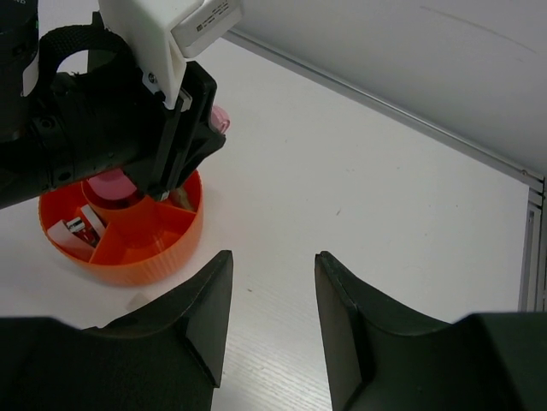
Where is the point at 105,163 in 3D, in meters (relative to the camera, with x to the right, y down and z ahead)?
(-0.099, -0.026, 0.190)

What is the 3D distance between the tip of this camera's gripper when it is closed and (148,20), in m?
0.121

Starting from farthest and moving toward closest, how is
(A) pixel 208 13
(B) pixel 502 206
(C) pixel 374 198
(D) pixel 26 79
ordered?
(B) pixel 502 206 → (C) pixel 374 198 → (A) pixel 208 13 → (D) pixel 26 79

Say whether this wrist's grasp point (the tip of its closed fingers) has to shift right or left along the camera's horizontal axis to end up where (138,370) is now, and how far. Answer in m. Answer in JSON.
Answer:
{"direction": "left", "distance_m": 0.019}

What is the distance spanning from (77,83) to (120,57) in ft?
0.087

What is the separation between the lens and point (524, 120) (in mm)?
554

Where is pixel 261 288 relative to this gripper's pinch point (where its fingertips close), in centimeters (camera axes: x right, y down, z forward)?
(-1.9, 7.1, 25.1)

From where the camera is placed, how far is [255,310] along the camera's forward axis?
38.7cm

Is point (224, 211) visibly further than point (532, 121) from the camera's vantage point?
No

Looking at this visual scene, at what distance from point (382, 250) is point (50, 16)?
0.633 m

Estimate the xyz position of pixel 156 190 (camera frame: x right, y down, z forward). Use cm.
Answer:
(-8.8, -1.4, 24.1)

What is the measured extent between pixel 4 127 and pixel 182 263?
268mm

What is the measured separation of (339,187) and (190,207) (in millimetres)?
221

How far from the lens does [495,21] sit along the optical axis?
0.469 m

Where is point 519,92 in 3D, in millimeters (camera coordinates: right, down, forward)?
(379, -186, 526)

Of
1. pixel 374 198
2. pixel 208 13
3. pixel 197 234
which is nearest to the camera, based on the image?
pixel 208 13

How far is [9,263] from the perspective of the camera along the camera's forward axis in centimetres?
36.4

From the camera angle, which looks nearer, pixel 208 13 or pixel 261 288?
pixel 208 13

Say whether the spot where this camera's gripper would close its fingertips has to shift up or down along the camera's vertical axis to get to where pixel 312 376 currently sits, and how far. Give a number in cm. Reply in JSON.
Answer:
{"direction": "down", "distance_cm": 16.0}

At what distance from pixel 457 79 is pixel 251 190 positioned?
0.393 m

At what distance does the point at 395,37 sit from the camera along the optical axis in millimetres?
539

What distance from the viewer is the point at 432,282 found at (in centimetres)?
44.2

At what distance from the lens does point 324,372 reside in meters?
0.369

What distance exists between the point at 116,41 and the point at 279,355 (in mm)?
327

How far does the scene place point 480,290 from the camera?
449 mm

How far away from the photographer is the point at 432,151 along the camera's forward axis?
548mm

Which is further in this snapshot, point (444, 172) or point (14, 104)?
point (444, 172)
